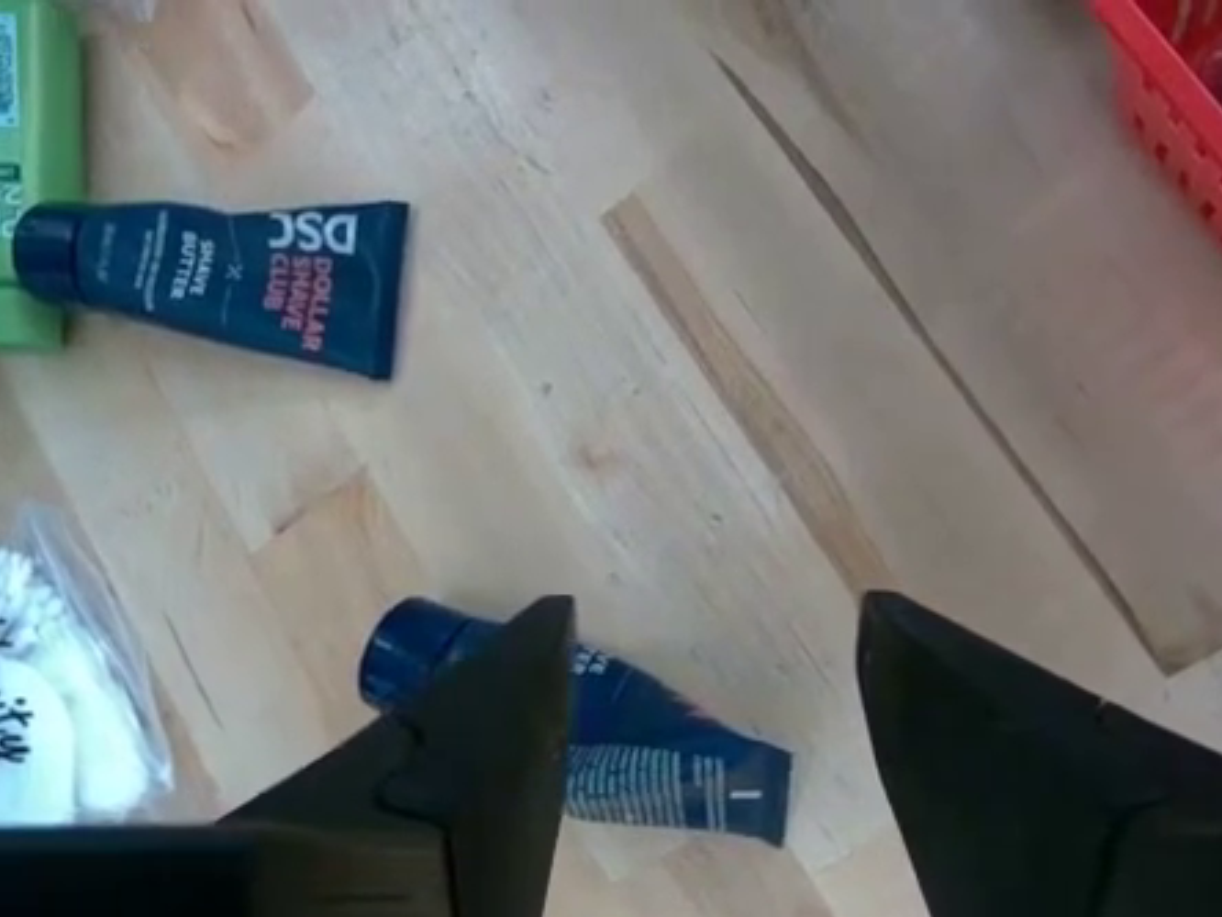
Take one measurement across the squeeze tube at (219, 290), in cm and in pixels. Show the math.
Real span ≈ 10.1 cm
Edges: (28, 290), (400, 290)
Apparent span = 400 - 28 = 372 px
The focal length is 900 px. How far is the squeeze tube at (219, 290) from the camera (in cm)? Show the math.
Distance = focal length × real span / apparent span = 900 × 10.1 / 372 = 24.4 cm
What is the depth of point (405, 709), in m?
0.075
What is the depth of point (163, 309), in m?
0.232
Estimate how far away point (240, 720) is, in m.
0.248
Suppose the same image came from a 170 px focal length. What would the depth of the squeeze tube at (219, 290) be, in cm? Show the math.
Distance = focal length × real span / apparent span = 170 × 10.1 / 372 = 4.6 cm
